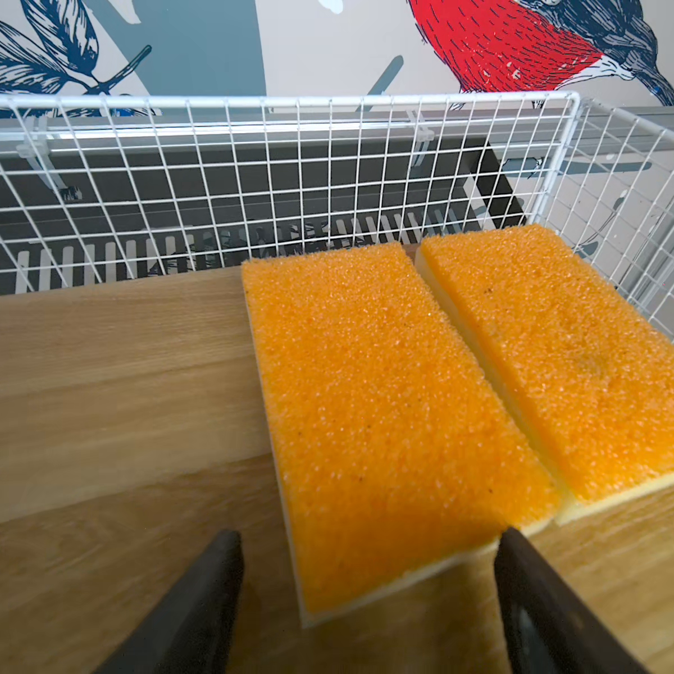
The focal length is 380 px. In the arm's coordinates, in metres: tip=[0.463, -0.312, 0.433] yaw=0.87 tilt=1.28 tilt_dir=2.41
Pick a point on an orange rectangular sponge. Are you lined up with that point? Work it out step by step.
Orange rectangular sponge: pixel (408, 464)
Going straight down, the gripper lands at: (363, 547)
Error right in the picture ≈ 0.011 m
Error up in the picture ≈ 0.015 m
Picture right, in the arm's axes = (cos(yaw), sin(yaw)) = (cos(0.87), sin(0.87)) = (0.645, 0.764)
Picture up, in the arm's axes = (-sin(yaw), cos(yaw)) = (-0.764, 0.645)
Move = error right × picture right + error up × picture up = 0.011 × (0.645, 0.764) + 0.015 × (-0.764, 0.645) = (-0.004, 0.018) m
New position = tip + move = (0.463, -0.312) + (-0.004, 0.018) = (0.459, -0.294) m
Length of the move = √((-0.004)² + 0.018²) = 0.018 m
Lined up (within 0.02 m)? 0.018 < 0.02, so yes
